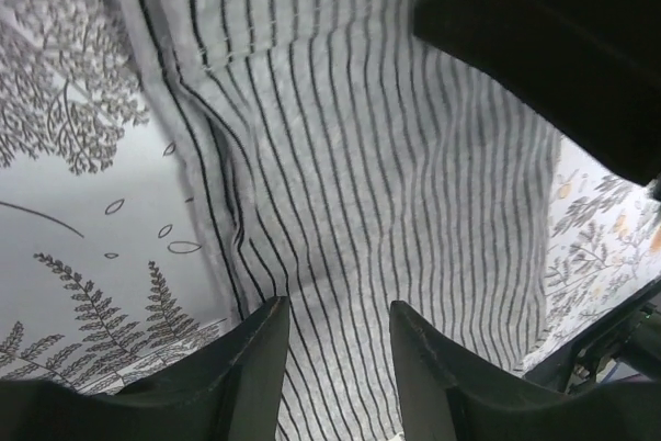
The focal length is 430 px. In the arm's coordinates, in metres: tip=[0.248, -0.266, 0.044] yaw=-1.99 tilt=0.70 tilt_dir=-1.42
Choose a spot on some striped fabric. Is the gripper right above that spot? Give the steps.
Striped fabric: at (366, 172)
Where the gripper would land: (307, 281)
Error right in the picture ≈ 0.024 m
Error up in the picture ≈ 0.040 m
Picture right, in the arm's axes = (cos(yaw), sin(yaw)) = (cos(-1.99), sin(-1.99)) = (-0.407, -0.913)
Picture up, in the arm's axes = (-sin(yaw), cos(yaw)) = (0.913, -0.407)
Move = error right × picture right + error up × picture up = 0.024 × (-0.407, -0.913) + 0.040 × (0.913, -0.407) = (0.027, -0.038) m
Goal = tip + move = (0.248, -0.266) + (0.027, -0.038) = (0.275, -0.304) m
Length of the move = √(0.027² + (-0.038)²) = 0.047 m
Lined up (within 0.02 m)? 0.047 ≥ 0.02, so no
